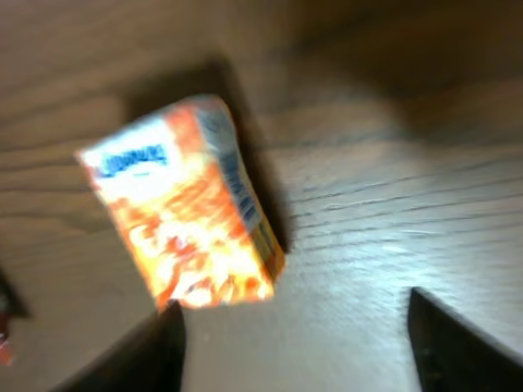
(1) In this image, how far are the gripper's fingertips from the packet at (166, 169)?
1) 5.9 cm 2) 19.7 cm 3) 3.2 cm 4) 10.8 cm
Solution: 1) 5.9 cm
